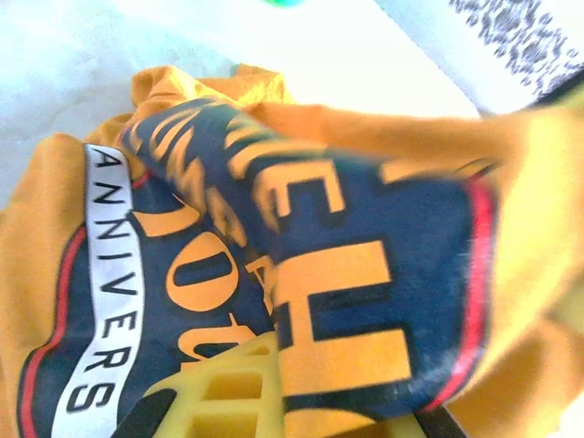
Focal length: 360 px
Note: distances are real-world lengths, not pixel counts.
- What's the length of the vector from the point at (516, 61) to the point at (31, 97)?
- 22.1 inches
- What's the distance from my viewpoint to the point at (448, 354)?
- 2.1 inches
- Find a printed graphic. Give the pixel, then the depth in inches.
- (301, 274), 2.4 inches
